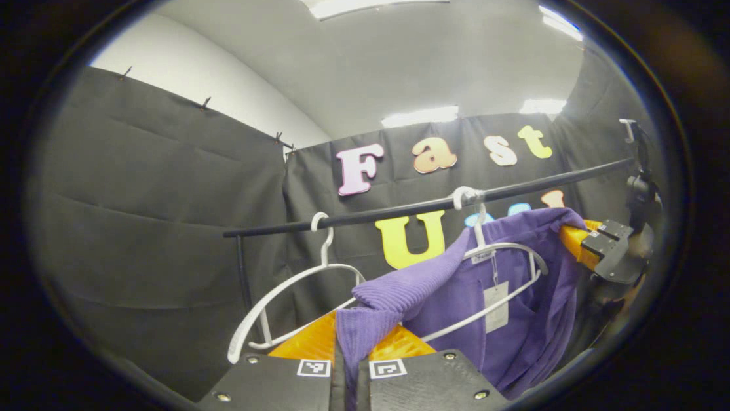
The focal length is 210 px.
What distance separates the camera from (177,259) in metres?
0.541

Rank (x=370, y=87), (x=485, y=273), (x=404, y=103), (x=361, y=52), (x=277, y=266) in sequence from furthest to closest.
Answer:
(x=404, y=103) > (x=370, y=87) > (x=361, y=52) > (x=277, y=266) > (x=485, y=273)

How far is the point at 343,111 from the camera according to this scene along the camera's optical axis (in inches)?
97.12

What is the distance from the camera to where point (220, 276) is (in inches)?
27.72

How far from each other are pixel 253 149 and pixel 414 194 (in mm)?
963

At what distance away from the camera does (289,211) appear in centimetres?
117.9

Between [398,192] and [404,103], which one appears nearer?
[398,192]

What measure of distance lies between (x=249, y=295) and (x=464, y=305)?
0.453 m

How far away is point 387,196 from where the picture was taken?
1.096 metres

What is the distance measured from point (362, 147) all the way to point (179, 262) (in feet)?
3.840

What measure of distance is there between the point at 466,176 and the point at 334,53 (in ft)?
5.491

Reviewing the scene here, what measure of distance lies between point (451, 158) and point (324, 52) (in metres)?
1.567

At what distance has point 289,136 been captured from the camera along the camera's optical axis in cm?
187.3

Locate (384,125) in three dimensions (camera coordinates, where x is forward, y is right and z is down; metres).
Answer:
(2.812, 0.298, -1.300)

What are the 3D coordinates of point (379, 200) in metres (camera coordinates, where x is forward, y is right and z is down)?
(1.100, 0.075, -0.027)

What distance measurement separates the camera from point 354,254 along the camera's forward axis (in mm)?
1039

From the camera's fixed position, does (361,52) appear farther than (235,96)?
Yes

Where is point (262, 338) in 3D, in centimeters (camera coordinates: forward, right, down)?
(37.5, -24.3, 38.1)

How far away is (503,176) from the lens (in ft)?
3.072

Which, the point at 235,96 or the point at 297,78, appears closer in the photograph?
the point at 235,96

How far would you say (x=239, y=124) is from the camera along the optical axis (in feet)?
3.263

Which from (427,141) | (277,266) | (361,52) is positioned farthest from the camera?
(361,52)

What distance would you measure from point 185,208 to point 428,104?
285.1 cm
